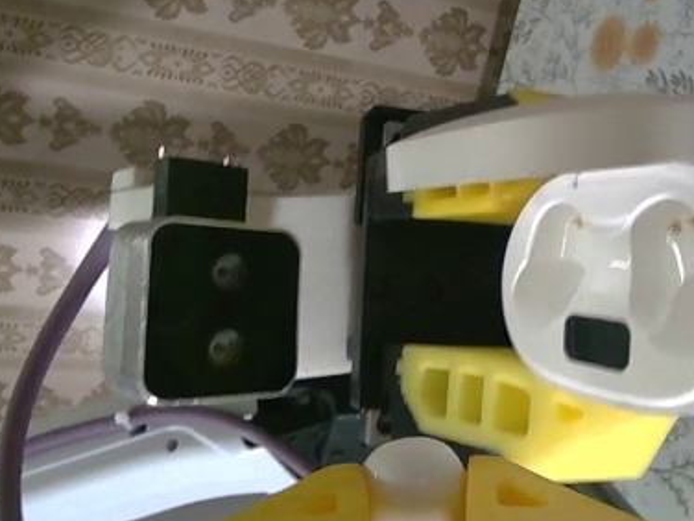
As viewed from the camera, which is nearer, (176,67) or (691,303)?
(691,303)

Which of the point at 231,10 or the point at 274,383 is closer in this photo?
the point at 274,383

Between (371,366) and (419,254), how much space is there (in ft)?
0.107

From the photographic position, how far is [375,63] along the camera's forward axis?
69.9 cm

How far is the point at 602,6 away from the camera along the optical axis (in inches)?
20.18

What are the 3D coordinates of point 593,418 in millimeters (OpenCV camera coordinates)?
(45, 29, 130)

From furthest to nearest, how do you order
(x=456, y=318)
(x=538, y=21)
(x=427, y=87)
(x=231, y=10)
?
(x=427, y=87) → (x=231, y=10) → (x=538, y=21) → (x=456, y=318)

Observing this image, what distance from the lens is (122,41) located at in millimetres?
636

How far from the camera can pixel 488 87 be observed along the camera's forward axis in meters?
0.738

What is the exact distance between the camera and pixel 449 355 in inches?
6.30

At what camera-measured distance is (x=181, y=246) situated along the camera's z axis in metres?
0.165

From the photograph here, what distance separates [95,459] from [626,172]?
293mm

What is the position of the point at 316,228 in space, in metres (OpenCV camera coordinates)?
(-0.008, -0.010, 0.210)

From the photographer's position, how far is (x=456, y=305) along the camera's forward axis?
7.65 inches

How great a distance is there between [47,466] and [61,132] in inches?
15.33

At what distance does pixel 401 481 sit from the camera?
0.085 m

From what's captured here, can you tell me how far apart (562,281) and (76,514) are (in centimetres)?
29.5

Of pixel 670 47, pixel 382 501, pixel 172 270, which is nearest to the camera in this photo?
pixel 382 501

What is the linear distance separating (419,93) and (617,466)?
24.43 inches

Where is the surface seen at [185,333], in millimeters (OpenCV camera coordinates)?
(-36, 16, 165)

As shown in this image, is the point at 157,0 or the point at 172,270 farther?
the point at 157,0

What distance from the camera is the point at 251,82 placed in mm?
677

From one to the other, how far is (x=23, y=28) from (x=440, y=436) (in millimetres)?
584
